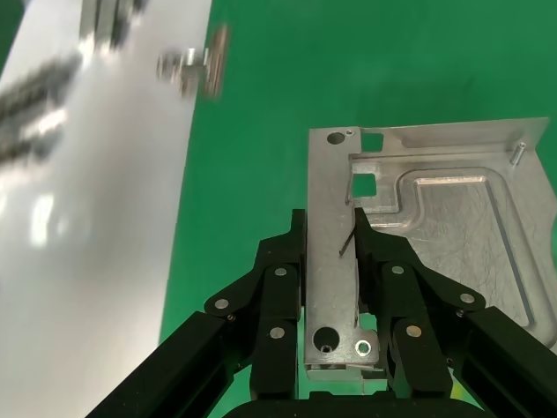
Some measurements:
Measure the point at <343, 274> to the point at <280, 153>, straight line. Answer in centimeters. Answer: It's about 16.3 centimeters.
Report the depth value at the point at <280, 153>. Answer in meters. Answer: About 0.288 meters from the camera.
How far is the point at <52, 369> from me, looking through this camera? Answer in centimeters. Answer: Its depth is about 29.7 centimeters.
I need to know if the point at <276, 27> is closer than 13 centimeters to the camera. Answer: No
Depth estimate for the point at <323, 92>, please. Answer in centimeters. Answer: The camera is 29.2 centimeters from the point at <323, 92>.
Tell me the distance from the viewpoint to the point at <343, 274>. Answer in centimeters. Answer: Estimated at 14.1 centimeters.
